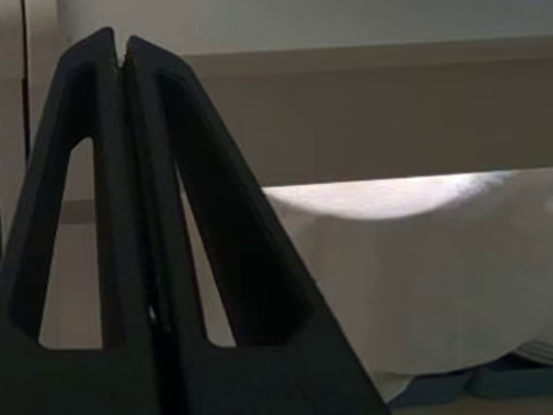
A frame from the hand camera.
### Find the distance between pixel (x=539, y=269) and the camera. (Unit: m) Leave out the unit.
0.838

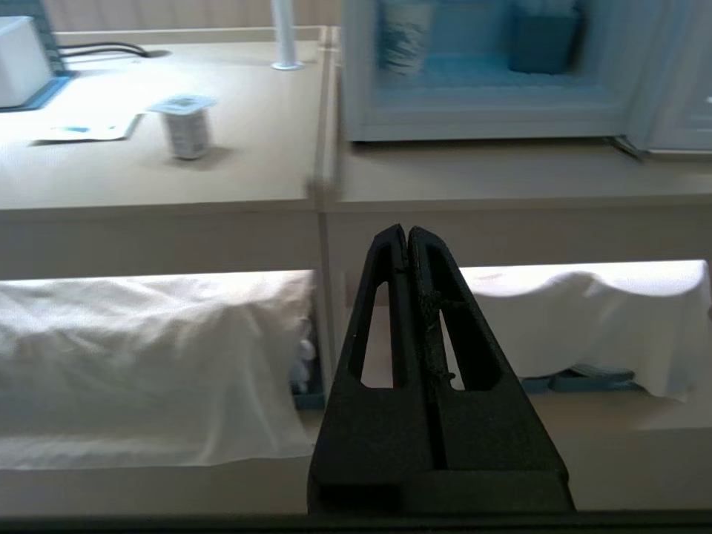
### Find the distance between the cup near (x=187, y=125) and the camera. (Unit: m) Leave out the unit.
0.577

